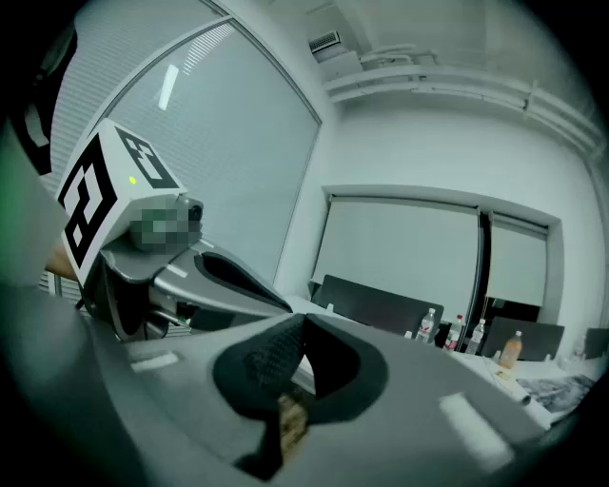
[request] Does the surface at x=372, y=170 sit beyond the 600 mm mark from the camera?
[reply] Yep.
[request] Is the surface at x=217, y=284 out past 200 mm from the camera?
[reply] Nope.
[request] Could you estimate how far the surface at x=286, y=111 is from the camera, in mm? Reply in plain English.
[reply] The depth of the surface at x=286, y=111 is 843 mm.
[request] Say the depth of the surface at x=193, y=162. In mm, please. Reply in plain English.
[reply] The surface at x=193, y=162 appears at a camera distance of 503 mm.
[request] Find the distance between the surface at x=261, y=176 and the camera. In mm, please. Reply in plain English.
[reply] The camera sees the surface at x=261, y=176 at a depth of 806 mm.
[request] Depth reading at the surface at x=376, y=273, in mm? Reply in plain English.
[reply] Along the camera's viewing axis, the surface at x=376, y=273 is 1029 mm out.
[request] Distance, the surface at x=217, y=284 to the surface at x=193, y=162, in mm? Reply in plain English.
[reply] From the surface at x=217, y=284 to the surface at x=193, y=162 it is 727 mm.
